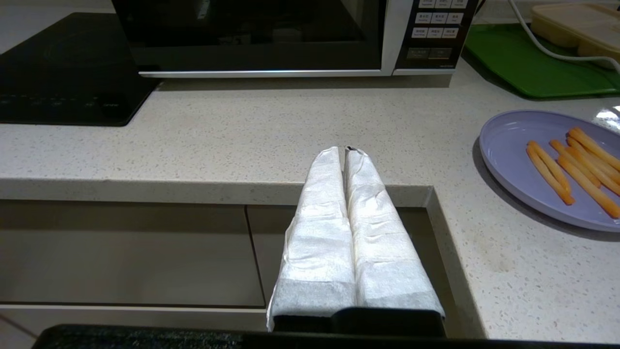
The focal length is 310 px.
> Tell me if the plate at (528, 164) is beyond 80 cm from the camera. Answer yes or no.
no
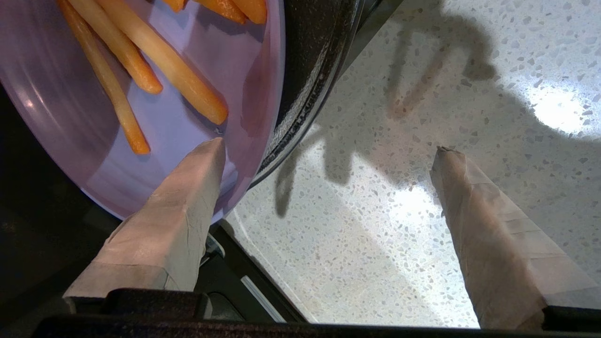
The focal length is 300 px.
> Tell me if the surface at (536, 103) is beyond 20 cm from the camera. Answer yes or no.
no
